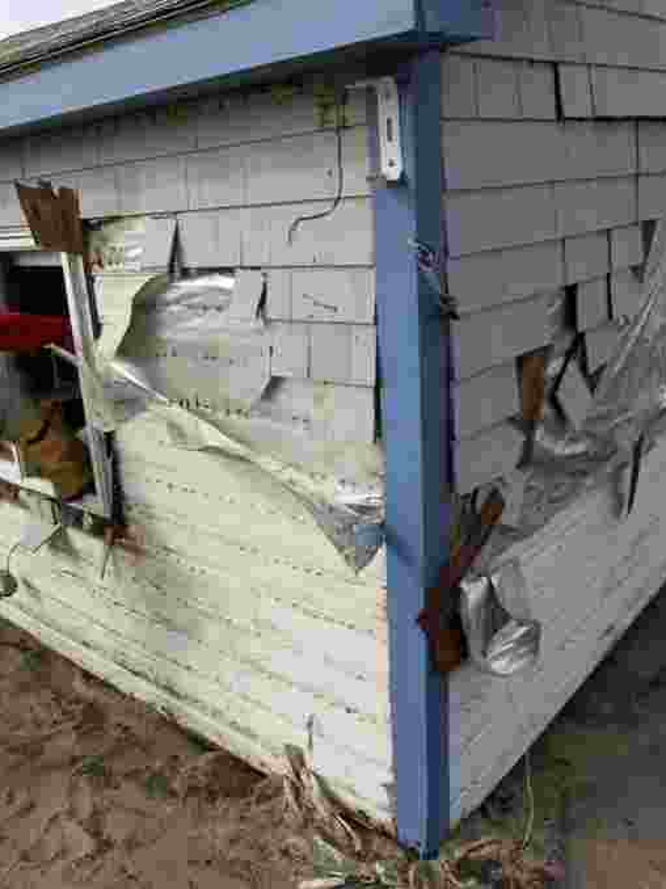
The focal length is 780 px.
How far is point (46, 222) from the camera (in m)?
3.295
